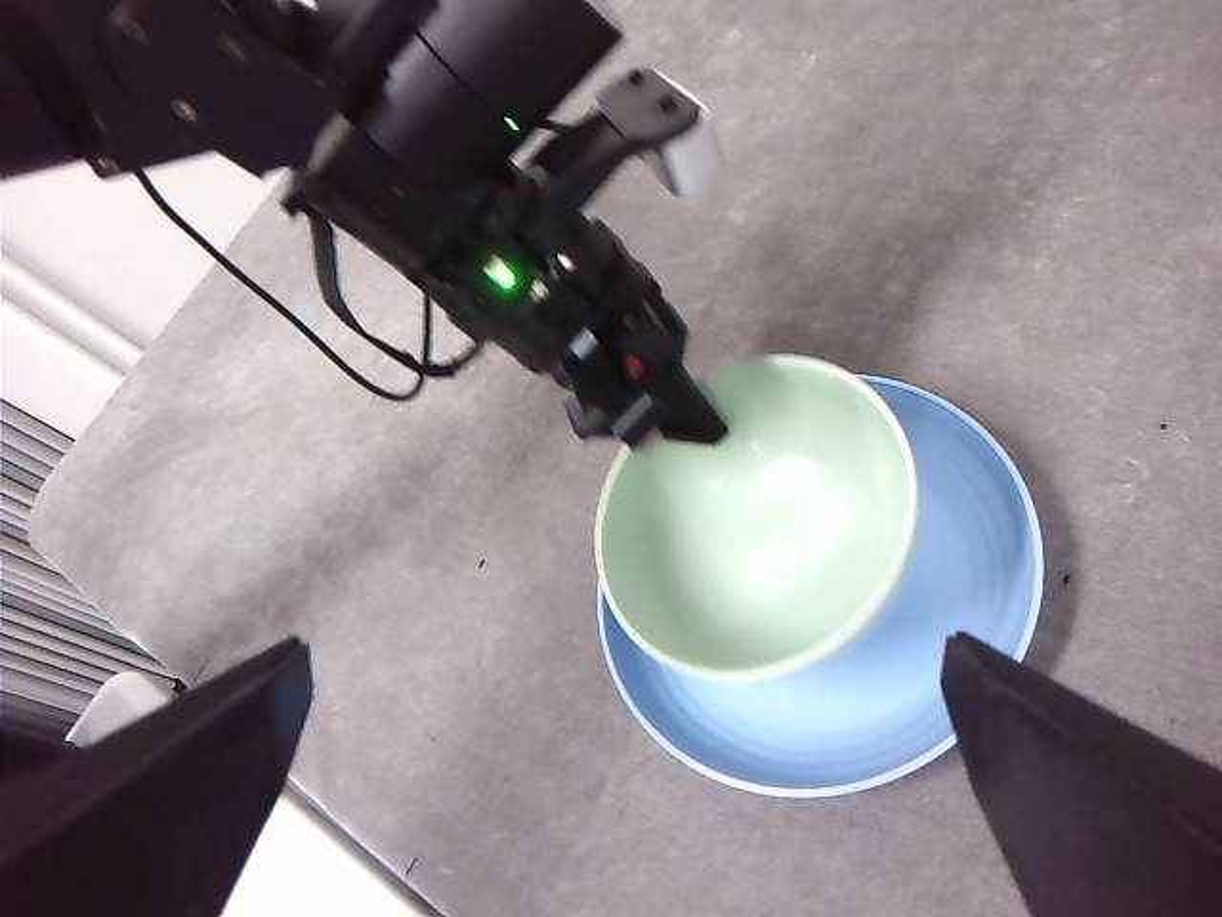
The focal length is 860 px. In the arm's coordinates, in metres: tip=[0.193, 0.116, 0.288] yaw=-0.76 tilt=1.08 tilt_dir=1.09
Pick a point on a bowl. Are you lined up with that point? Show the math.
Bowl: at (755, 516)
Where the gripper would land if lowered vertically: below the image
Gap right in the image ≈ -0.047 m
Gap up in the image ≈ 0.162 m
Image right, in the arm's axes = (cos(yaw), sin(yaw)) = (cos(-0.76), sin(-0.76)) = (0.725, -0.689)
Image up, in the arm's axes = (-sin(yaw), cos(yaw)) = (0.689, 0.725)
Move = gap right × image right + gap up × image up = -0.047 × (0.725, -0.689) + 0.162 × (0.689, 0.725) = (0.078, 0.150) m
Goal = tip + move = (0.193, 0.116) + (0.078, 0.150) = (0.271, 0.266) m
Distance to move = √(0.078² + 0.150²) = 0.169 m
Lined up (within 0.02 m)? 0.169 ≥ 0.02, so no
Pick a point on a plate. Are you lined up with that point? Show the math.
Plate: at (974, 574)
Where the gripper would land if lowered vertically: below the image
Gap right in the image ≈ 0.037 m
Gap up in the image ≈ 0.130 m
Image right, in the arm's axes = (cos(yaw), sin(yaw)) = (cos(-0.76), sin(-0.76)) = (0.725, -0.689)
Image up, in the arm's axes = (-sin(yaw), cos(yaw)) = (0.689, 0.725)
Move = gap right × image right + gap up × image up = 0.037 × (0.725, -0.689) + 0.130 × (0.689, 0.725) = (0.116, 0.069) m
Goal = tip + move = (0.193, 0.116) + (0.116, 0.069) = (0.309, 0.185) m
Distance to move = √(0.116² + 0.069²) = 0.135 m
Lined up (within 0.02 m)? 0.135 ≥ 0.02, so no
